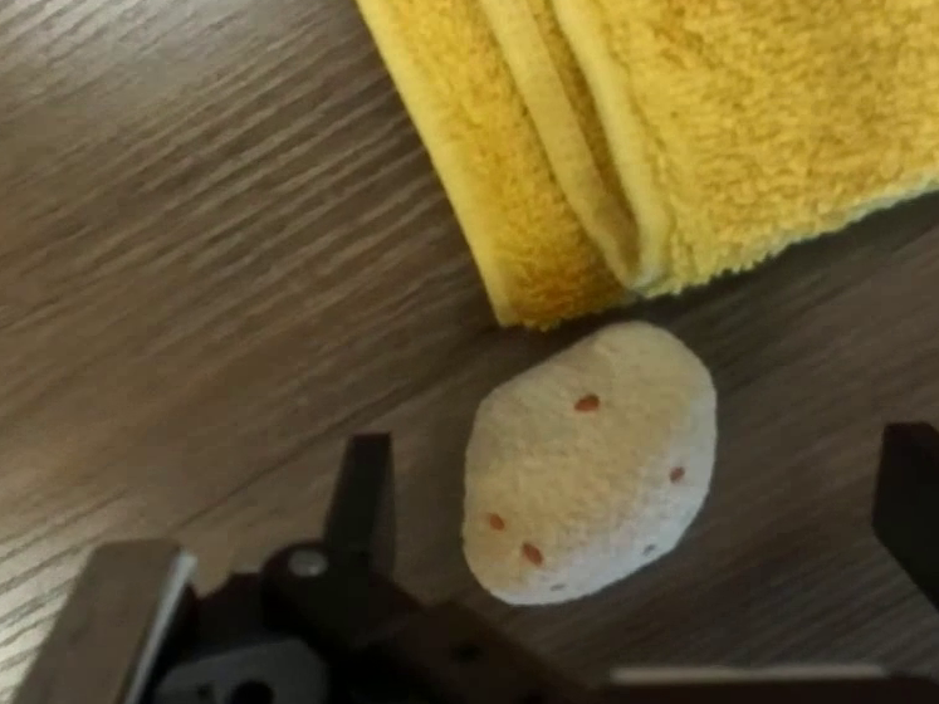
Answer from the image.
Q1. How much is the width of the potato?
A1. approximately 2.1 inches

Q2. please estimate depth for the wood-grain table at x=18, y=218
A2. approximately 6.8 inches

